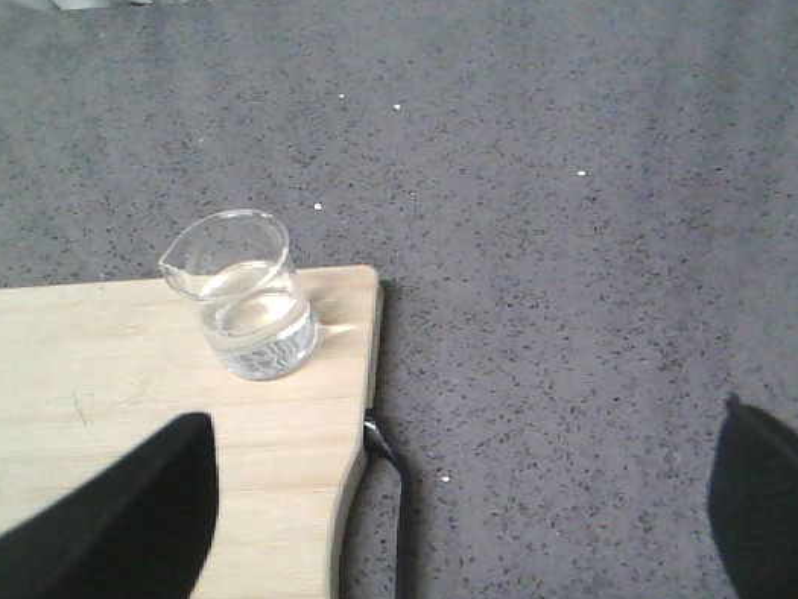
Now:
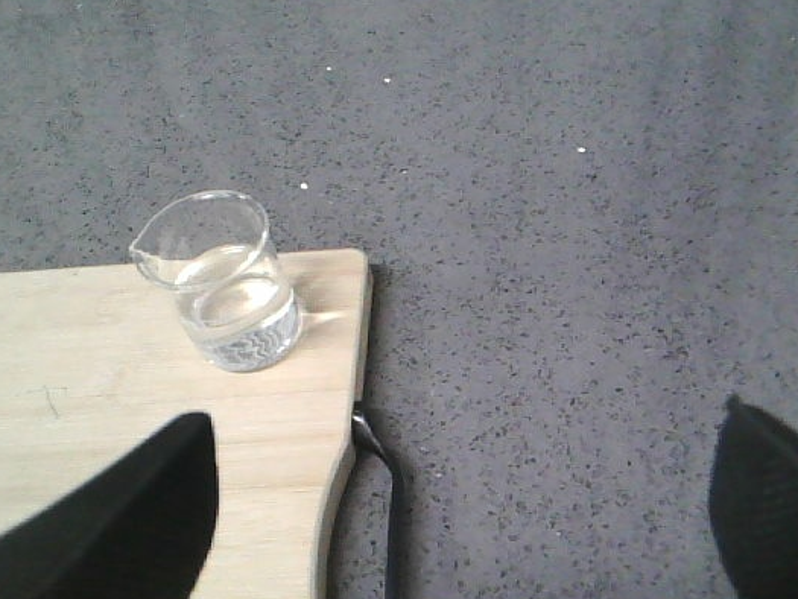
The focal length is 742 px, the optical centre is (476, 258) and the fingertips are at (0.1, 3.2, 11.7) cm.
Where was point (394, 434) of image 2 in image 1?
[403, 440]
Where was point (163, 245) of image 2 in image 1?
[189, 260]
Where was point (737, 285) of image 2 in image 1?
[729, 301]
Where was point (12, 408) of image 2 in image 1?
[43, 413]
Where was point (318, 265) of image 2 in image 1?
[332, 280]
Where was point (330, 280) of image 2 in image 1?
[343, 295]
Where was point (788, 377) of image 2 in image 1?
[776, 388]
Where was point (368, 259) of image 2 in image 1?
[379, 275]
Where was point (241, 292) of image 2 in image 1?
[260, 305]
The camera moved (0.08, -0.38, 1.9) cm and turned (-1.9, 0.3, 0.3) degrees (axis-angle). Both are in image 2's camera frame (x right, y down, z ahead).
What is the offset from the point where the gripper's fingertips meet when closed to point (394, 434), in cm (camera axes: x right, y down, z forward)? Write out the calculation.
Same point in image 1: (403, 440)
Lens distortion: small
With the camera's turn undone = (403, 440) rotated by (1.9, -0.3, -0.3) degrees = (401, 415)
Parallax in y = 415 − 434 = -19 px
Pixels from centre = 415 − 258 = 157 px
Depth = (focal length × move down − pixels from centre × move ahead) ÷ parallax = (742 × (-0.38) − 157 × 1.9) ÷ (-19) = (-281.96 − 298.3) ÷ (-19) = -580.26 ÷ (-19) = 30.5 cm
Right of the camera = (x − centre x) × depth ÷ focal length = (394 − 476) × 30.5 ÷ 742 = -3.4 cm
Down from the camera = (y − centre y) × depth ÷ focal length = (434 − 258) × 30.5 ÷ 742 = 7.2 cm
From the fingertips = (right, down, depth) − fingertips = (-3.4, 7.2, 30.5) − (0.1, 3.2, 11.7) = (-3.5, 4.0, 18.8) cm
Between the fingers? no
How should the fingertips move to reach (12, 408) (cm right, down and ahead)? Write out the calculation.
Same point in image 1: (43, 413)
Lens distortion: small
With the camera's turn undone = (43, 413) rotated by (1.9, -0.3, -0.3) degrees = (41, 390)
Parallax in x = 41 − 12 = 29 px
Pixels from centre = 41 − 476 = -435 px
Depth = (focal length × move right − pixels from centre × move ahead) ÷ parallax = (742 × 0.08 − (-435) × 1.9) ÷ 29 = (59.36 − (-826.5)) ÷ 29 = 885.86 ÷ 29 = 30.5 cm
Right of the camera ≈ -18.8 cm
Down from the camera ≈ 6.1 cm
From the fingertips = (right, down, depth) − fingertips = (-18.8, 6.1, 30.5) − (0.1, 3.2, 11.7) = (-18.9, 2.9, 18.8) cm
Between the fingers? no
